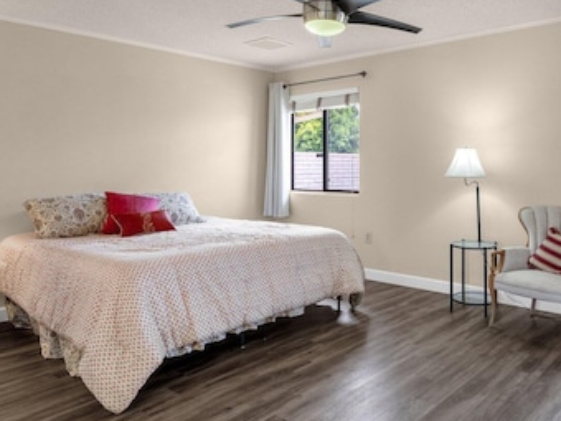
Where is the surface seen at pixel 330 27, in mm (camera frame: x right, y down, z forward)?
(312, -1130, 2918)

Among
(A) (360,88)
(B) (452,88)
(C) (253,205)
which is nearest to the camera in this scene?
(B) (452,88)

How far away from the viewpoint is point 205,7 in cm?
396

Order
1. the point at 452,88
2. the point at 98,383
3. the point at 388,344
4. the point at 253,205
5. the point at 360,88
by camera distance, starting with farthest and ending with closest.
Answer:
the point at 253,205 > the point at 360,88 > the point at 452,88 > the point at 388,344 > the point at 98,383

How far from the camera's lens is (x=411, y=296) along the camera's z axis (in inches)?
188

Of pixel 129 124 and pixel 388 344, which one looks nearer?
pixel 388 344

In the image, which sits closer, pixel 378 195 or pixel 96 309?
pixel 96 309

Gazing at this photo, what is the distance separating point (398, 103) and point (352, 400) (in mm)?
3272

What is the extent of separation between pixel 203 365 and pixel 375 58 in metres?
3.57

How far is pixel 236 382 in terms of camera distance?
10.2 feet

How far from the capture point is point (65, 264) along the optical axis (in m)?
3.52

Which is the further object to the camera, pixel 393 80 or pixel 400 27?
pixel 393 80

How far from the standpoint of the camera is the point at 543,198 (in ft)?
13.2

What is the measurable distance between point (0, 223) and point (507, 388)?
4.17 meters

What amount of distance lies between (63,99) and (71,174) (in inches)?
27.1

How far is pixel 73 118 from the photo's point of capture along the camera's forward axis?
489 cm

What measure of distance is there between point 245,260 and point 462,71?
278 cm

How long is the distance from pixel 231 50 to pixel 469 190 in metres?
2.96

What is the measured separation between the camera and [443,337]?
142 inches

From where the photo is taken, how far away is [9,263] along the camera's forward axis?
4204mm

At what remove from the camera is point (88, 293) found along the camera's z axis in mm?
3190

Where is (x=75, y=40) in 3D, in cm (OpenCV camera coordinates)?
(-189, -161, 483)

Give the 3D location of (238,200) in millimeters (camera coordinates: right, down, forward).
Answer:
(-485, -141, 6260)
